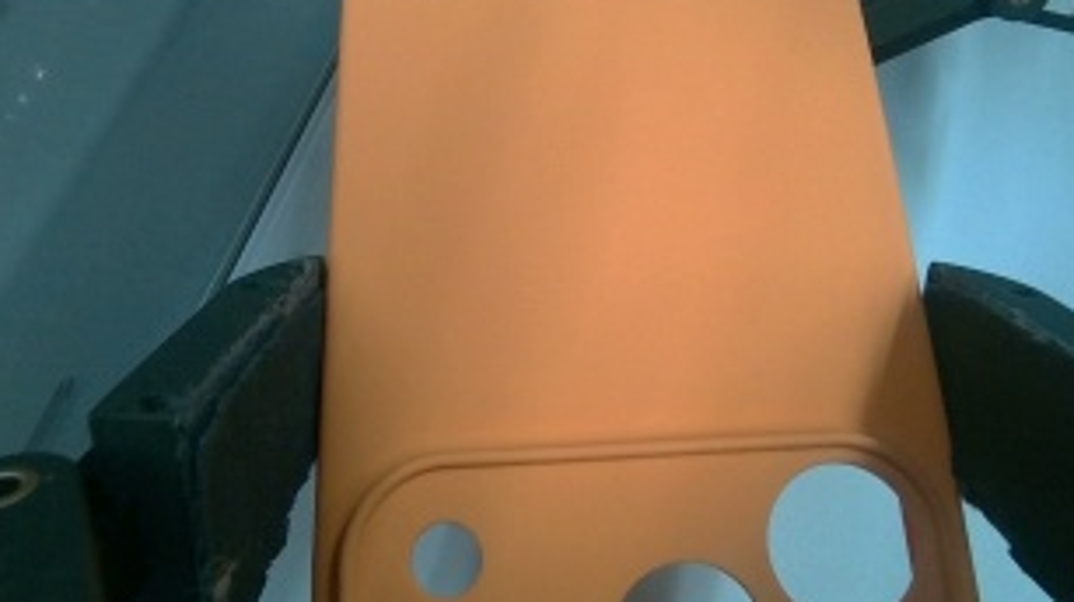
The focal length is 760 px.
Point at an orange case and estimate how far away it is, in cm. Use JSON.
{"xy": [631, 327], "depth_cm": 8.2}
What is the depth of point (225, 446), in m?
0.06
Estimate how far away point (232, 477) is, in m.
0.07
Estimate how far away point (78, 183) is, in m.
0.16
